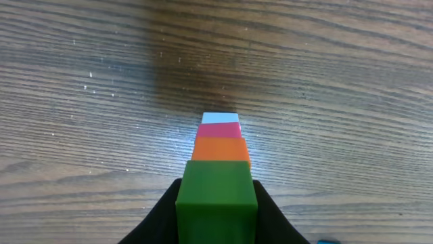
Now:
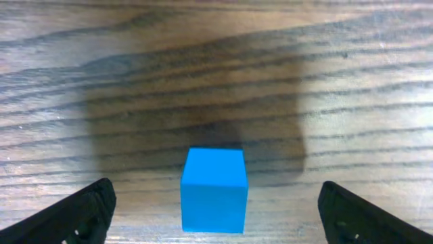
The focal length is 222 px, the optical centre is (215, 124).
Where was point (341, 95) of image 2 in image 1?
[396, 227]
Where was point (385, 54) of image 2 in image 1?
[419, 214]
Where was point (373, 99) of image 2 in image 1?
[411, 230]
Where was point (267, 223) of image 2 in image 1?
out of view
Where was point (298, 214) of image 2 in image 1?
out of view
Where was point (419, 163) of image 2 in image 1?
out of view
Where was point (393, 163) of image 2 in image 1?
out of view
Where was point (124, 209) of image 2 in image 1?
out of view
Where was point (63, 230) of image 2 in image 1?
on the gripper
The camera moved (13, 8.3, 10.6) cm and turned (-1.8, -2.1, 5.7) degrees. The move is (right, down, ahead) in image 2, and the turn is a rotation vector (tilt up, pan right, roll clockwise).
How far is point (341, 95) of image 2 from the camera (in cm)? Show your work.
Same point in image 1: (396, 227)
Lens distortion: small
Corrected for the turn = (396, 227) rotated by (1.8, 2.1, -5.7) degrees = (417, 203)
Shift in y = 203 − 95 = 108 px
Pixels from centre = 203 − 124 = 79 px
Depth = (focal length × move down − pixels from centre × move ahead) ÷ shift = (222 × 8.3 − 79 × 10.6) ÷ 108 = (1842.6 − 837.4) ÷ 108 = 1005.2 ÷ 108 = 9.3 cm
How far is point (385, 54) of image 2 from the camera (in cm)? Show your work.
Same point in image 1: (419, 214)
Lens distortion: small
Corrected for the turn = (419, 214) rotated by (1.8, 2.1, -5.7) degrees = (440, 188)
Shift in y = 188 − 54 = 134 px
Pixels from centre = 188 − 124 = 64 px
Depth = (focal length × move down − pixels from centre × move ahead) ÷ shift = (222 × 8.3 − 64 × 10.6) ÷ 134 = (1842.6 − 678.4) ÷ 134 = 1164.2 ÷ 134 = 8.7 cm
